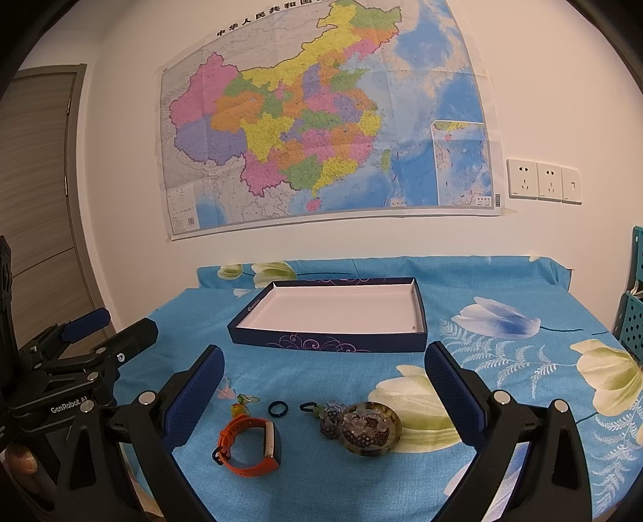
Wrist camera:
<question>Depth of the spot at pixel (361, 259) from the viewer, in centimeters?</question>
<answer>Its depth is about 55.5 cm.</answer>
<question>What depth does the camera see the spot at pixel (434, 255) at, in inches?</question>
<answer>Somewhere near 20.3 in.</answer>
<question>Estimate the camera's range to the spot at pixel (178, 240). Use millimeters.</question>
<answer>It's about 701 mm away.</answer>
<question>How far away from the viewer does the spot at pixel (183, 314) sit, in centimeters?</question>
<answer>Approximately 48.7 cm.</answer>
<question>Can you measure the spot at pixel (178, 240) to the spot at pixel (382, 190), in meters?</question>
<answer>Best guess: 0.639 m.</answer>
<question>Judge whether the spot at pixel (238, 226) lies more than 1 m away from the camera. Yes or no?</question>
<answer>no</answer>
